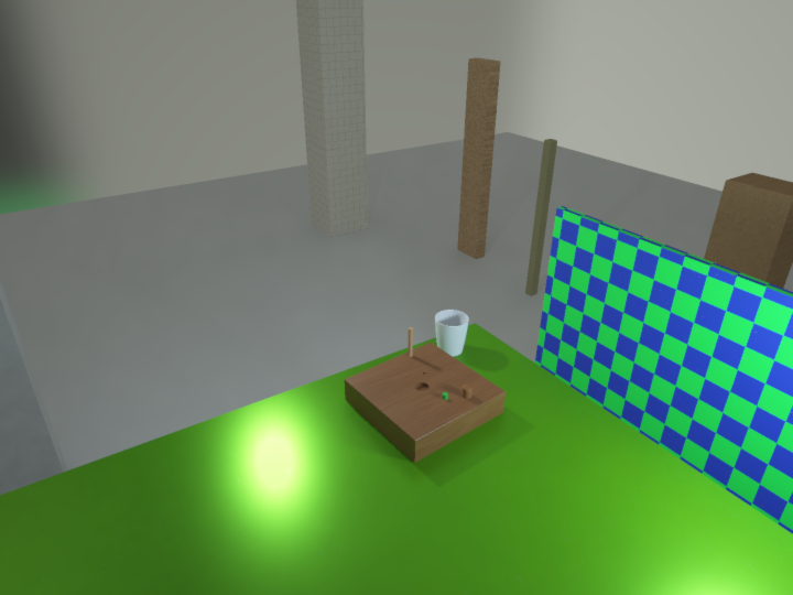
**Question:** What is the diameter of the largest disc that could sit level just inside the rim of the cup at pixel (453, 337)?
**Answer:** About 6.7 centimetres.

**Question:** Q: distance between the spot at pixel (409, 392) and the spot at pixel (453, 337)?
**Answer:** About 20.1 centimetres.

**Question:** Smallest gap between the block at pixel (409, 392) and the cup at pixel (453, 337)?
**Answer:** About 3.0 centimetres.

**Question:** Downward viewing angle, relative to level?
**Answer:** About 28 degrees.

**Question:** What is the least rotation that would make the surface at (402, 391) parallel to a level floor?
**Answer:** About 0 degrees.

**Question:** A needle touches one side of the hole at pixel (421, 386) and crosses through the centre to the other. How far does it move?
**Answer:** About 2.6 centimetres.

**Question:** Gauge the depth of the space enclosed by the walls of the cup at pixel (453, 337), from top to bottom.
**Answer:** About 7.3 centimetres.

